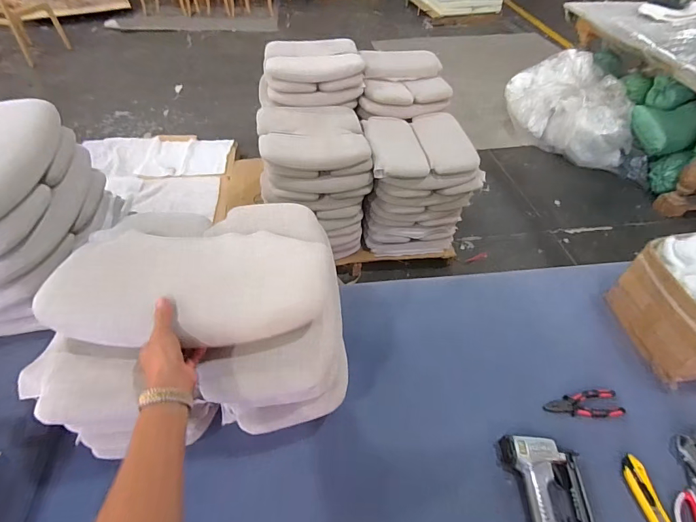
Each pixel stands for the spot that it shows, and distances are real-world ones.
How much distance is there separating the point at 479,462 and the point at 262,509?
1.298 feet

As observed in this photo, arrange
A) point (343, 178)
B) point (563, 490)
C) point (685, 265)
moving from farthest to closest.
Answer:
point (343, 178), point (685, 265), point (563, 490)

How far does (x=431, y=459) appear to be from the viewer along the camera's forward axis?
0.688 m

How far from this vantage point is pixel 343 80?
1734 mm

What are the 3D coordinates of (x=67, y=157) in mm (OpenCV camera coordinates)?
(-624, -229, 831)

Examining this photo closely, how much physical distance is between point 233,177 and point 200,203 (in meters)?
0.289

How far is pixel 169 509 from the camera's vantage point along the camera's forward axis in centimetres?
38.2

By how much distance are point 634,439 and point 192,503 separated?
81.2 cm

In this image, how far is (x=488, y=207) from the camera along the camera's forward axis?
8.053 feet

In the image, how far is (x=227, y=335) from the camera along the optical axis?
54.9cm

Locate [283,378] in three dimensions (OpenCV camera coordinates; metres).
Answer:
(-0.096, 0.175, 0.557)

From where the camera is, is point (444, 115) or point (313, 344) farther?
point (444, 115)

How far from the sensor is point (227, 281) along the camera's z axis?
592 mm

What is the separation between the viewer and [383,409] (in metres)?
0.734

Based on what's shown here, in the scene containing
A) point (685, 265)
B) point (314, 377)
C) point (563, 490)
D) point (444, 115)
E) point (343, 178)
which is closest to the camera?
point (314, 377)

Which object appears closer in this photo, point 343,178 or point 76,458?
point 76,458

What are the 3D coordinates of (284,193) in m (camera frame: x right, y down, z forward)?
(-0.273, -0.290, 1.599)

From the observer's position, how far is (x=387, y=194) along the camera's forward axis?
66.57 inches

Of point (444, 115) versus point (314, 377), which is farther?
point (444, 115)

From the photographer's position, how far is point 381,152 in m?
1.582

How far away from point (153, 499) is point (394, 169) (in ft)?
4.506

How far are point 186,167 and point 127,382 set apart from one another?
2211mm

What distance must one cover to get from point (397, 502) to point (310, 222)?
0.556 metres
